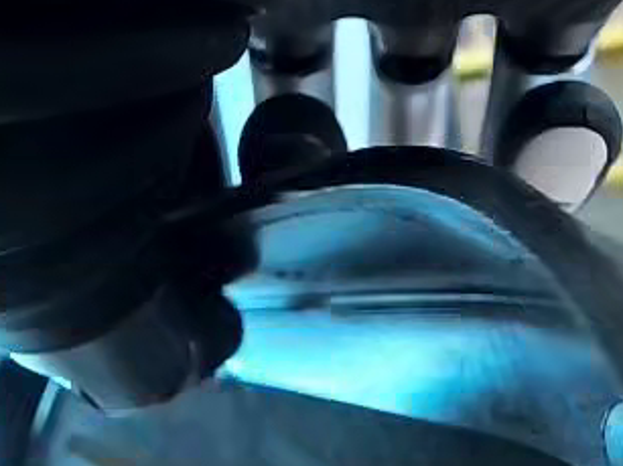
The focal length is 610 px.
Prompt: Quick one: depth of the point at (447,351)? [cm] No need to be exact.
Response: Roughly 10 cm from the viewpoint.

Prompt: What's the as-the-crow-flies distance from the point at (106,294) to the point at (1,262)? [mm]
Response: Best guess: 13 mm.

